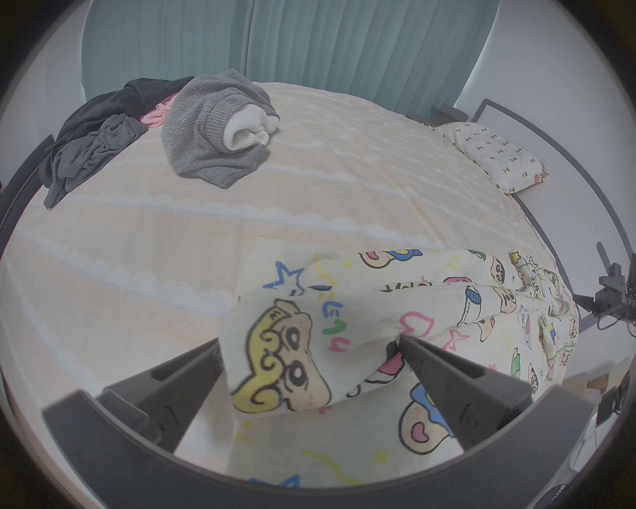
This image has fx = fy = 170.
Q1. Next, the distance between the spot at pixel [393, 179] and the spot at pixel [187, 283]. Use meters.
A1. 0.255 metres

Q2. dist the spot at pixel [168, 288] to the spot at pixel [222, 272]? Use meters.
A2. 0.038 metres

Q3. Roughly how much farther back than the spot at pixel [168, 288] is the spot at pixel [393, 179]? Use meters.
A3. 0.127 metres

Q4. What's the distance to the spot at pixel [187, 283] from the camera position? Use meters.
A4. 0.093 metres

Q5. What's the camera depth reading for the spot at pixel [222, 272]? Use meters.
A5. 0.102 metres

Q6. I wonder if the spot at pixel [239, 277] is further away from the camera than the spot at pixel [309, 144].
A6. no

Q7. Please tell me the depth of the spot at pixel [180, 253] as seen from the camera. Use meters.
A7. 0.102 metres

